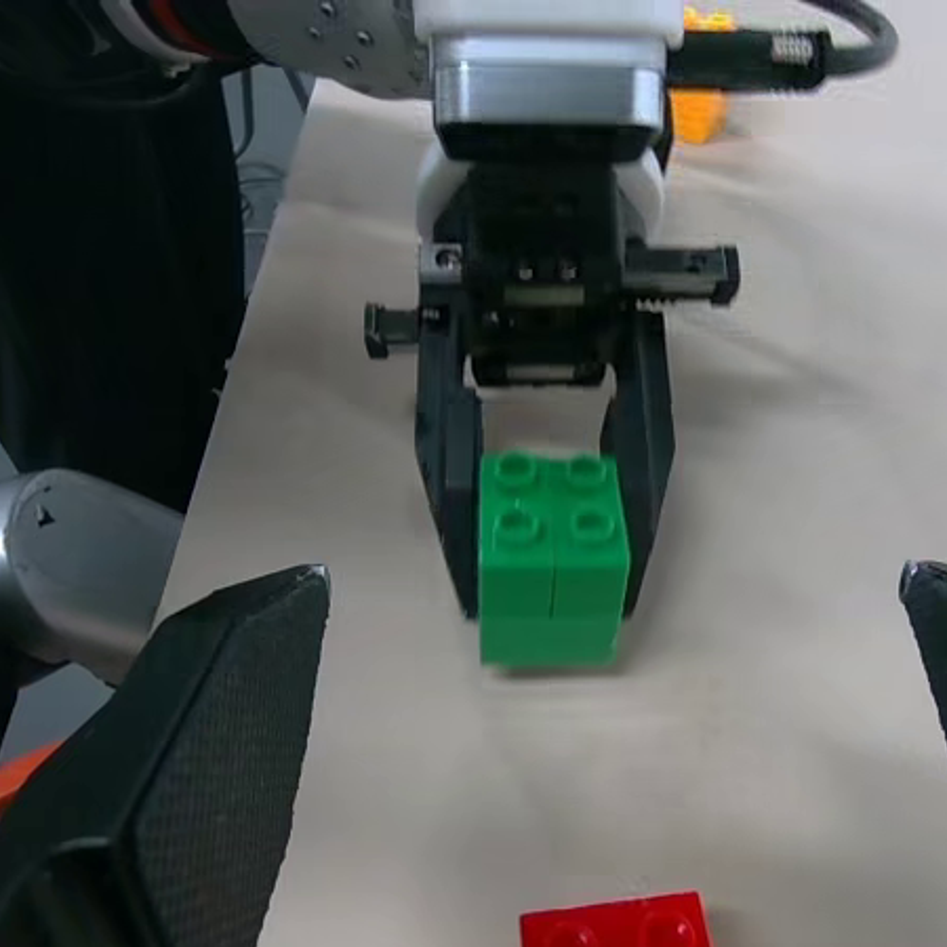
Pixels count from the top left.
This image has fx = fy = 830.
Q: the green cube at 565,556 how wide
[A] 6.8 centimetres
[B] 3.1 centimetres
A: B
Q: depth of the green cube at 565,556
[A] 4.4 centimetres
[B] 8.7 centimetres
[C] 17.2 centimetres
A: C
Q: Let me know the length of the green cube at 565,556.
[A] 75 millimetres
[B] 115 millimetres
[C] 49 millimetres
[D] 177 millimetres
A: C
